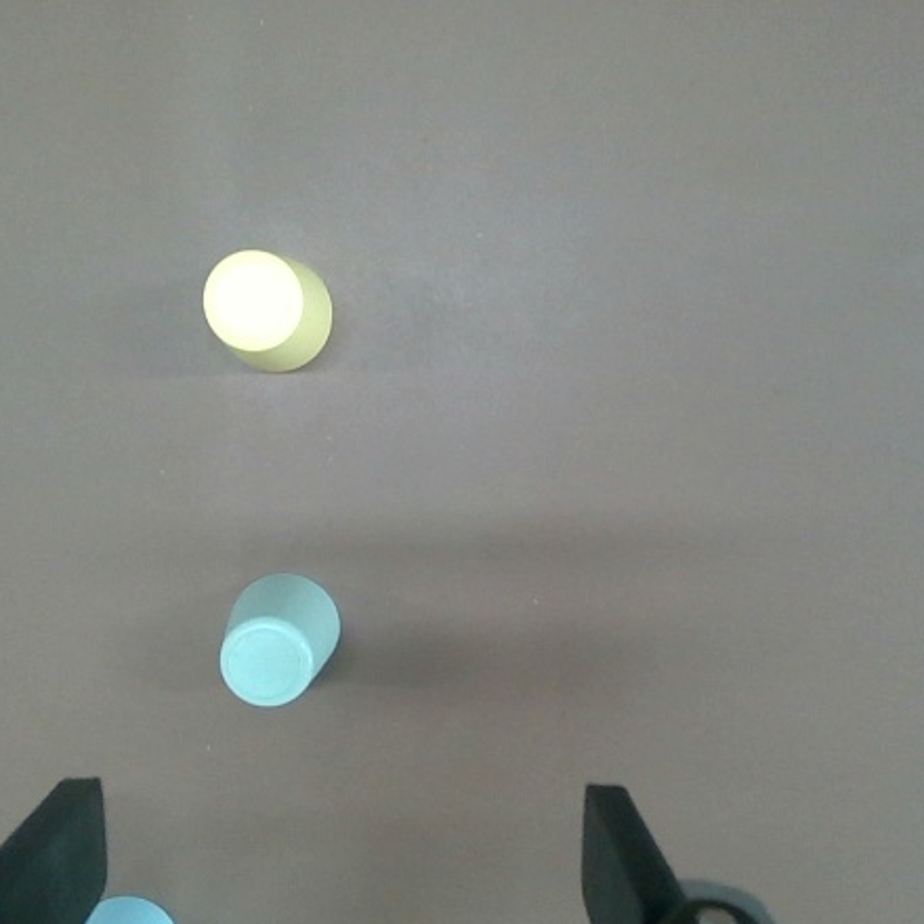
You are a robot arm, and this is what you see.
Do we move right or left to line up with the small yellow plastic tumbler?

Left.

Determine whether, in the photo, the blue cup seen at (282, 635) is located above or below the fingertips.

Above.

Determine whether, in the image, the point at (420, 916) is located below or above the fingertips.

Below.

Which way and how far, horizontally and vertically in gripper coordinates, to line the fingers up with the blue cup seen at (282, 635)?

6.0 centimeters left, then 5.3 centimeters down.

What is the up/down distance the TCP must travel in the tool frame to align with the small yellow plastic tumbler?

13.8 centimeters up.

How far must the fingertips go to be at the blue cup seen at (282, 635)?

32.7 centimeters.

